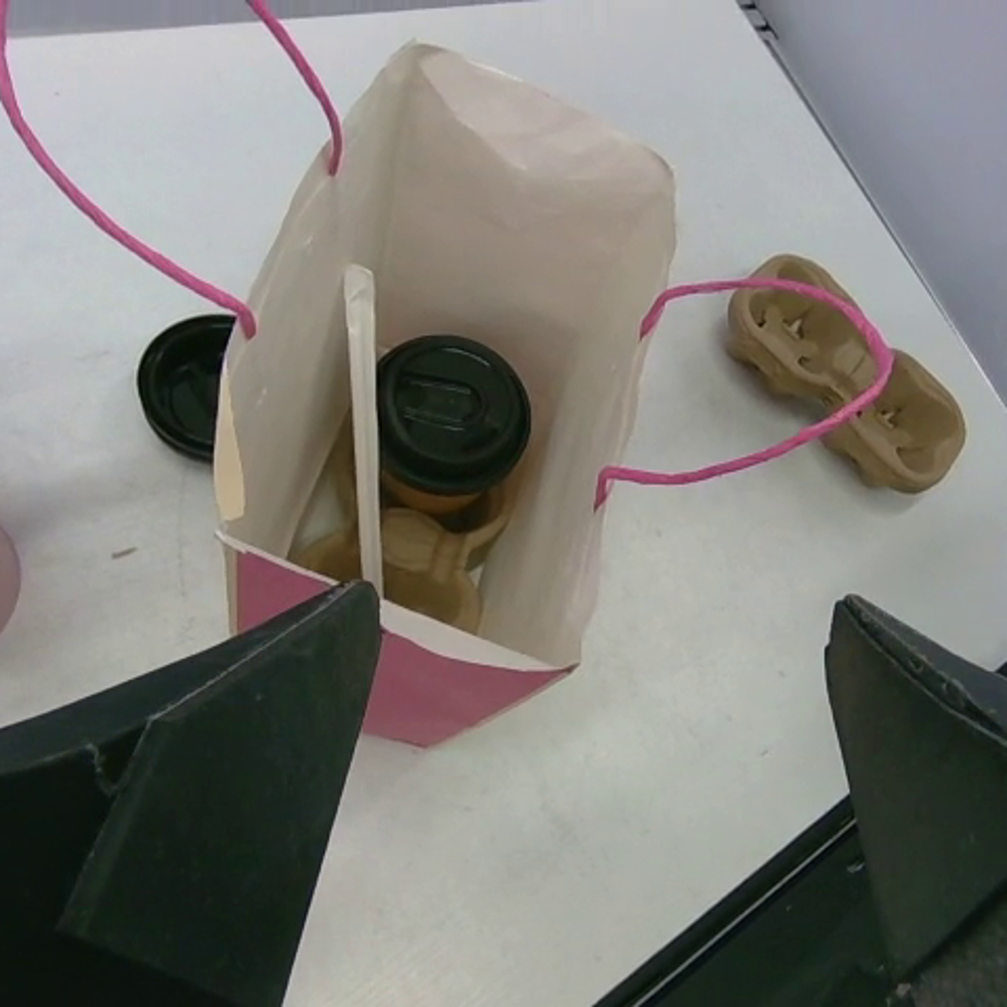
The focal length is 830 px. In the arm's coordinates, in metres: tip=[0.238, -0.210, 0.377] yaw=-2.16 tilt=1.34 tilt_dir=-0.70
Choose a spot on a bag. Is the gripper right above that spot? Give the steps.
Bag: pixel (475, 208)
Where the gripper would land: (363, 791)
Gap right in the picture ≈ -0.007 m (measured parallel to the ground, though from here the point appears right of the landing spot)
Gap up in the picture ≈ 0.231 m
Picture right, in the arm's axes = (cos(yaw), sin(yaw)) = (cos(-2.16), sin(-2.16)) = (-0.556, -0.831)
Picture up, in the arm's axes = (-sin(yaw), cos(yaw)) = (0.831, -0.556)
Move = gap right × picture right + gap up × picture up = -0.007 × (-0.556, -0.831) + 0.231 × (0.831, -0.556) = (0.196, -0.123) m
Target = tip + move = (0.238, -0.210) + (0.196, -0.123) = (0.434, -0.333) m
Length of the move = √(0.196² + (-0.123)²) = 0.231 m
Lined up (within 0.02 m)? 0.231 ≥ 0.02, so no
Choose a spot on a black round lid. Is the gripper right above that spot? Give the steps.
Black round lid: pixel (452, 399)
Where the gripper would land: (363, 791)
Gap right in the picture ≈ 0.005 m
Gap up in the picture ≈ 0.181 m
Picture right, in the arm's axes = (cos(yaw), sin(yaw)) = (cos(-2.16), sin(-2.16)) = (-0.556, -0.831)
Picture up, in the arm's axes = (-sin(yaw), cos(yaw)) = (0.831, -0.556)
Move = gap right × picture right + gap up × picture up = 0.005 × (-0.556, -0.831) + 0.181 × (0.831, -0.556) = (0.148, -0.105) m
Target = tip + move = (0.238, -0.210) + (0.148, -0.105) = (0.386, -0.315) m
Length of the move = √(0.148² + (-0.105)²) = 0.181 m
Lined up (within 0.02 m)? 0.181 ≥ 0.02, so no
